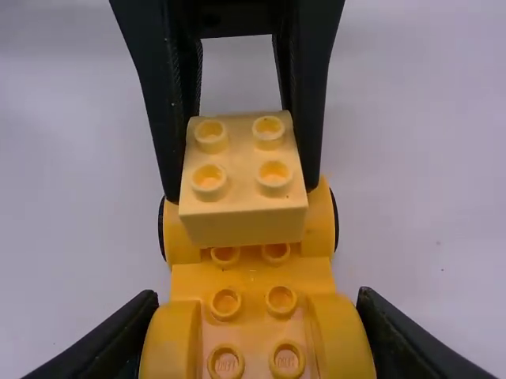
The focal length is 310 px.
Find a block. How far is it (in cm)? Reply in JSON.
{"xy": [243, 197], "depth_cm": 8.4}
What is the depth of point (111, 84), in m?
0.20
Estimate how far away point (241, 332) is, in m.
0.09
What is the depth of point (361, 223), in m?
0.13
